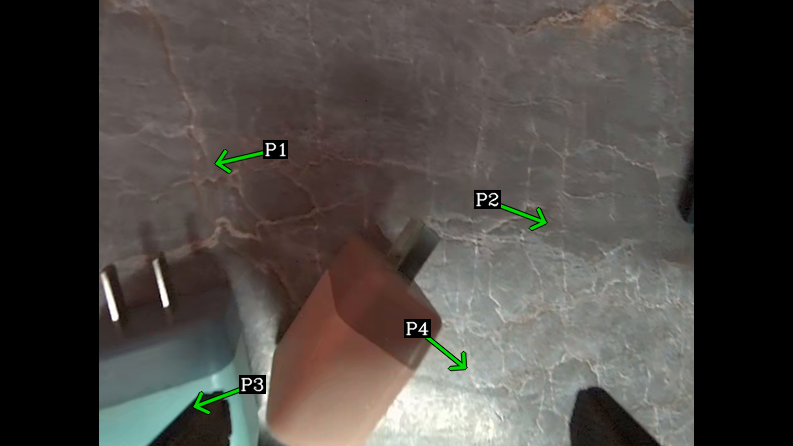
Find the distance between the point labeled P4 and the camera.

167 mm

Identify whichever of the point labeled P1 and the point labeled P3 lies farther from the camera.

the point labeled P1

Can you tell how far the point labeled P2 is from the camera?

164 mm

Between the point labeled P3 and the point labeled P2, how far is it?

125 mm

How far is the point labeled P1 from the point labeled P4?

110 mm

